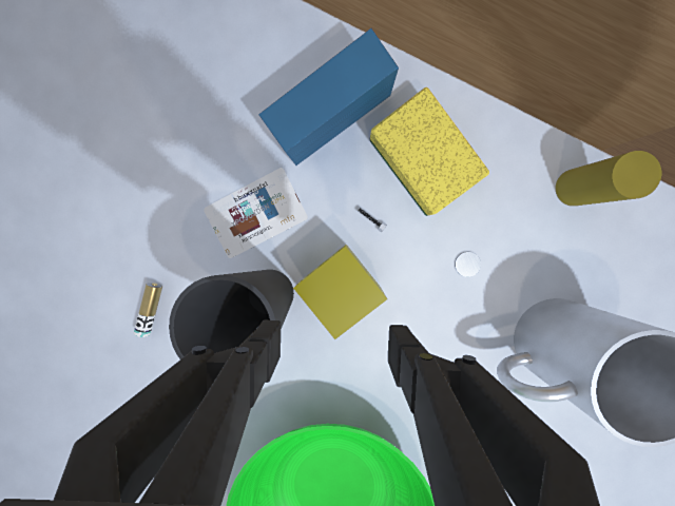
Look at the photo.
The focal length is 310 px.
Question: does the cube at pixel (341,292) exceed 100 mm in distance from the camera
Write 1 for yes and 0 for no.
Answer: 1

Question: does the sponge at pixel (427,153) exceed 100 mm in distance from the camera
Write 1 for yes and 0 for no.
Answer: 1

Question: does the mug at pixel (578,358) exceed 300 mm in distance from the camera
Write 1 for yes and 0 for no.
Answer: 0

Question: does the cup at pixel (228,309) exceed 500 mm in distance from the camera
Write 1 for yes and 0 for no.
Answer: 0

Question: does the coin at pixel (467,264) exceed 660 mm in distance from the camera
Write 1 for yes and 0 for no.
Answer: 0

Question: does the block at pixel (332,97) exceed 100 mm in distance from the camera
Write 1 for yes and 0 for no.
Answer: 1

